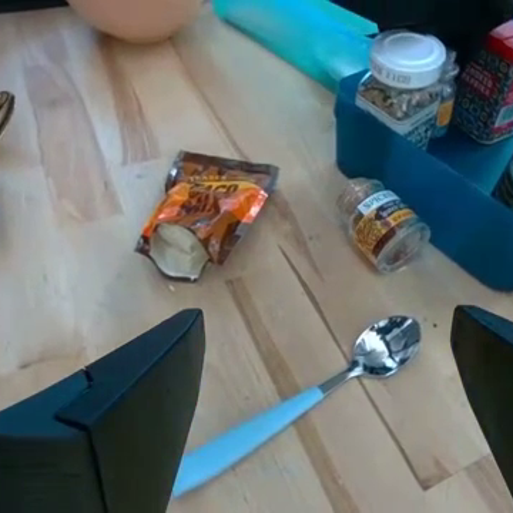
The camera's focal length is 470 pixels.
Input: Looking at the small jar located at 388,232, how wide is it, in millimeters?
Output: ~40 mm
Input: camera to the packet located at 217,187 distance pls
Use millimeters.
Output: ~328 mm
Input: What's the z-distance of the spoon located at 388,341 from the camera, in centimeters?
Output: ~25.8 cm
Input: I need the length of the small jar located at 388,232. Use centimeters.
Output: ~6.1 cm
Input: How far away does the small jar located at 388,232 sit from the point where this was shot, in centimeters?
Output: ~28.1 cm
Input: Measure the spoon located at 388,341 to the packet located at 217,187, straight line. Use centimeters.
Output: ~15.9 cm
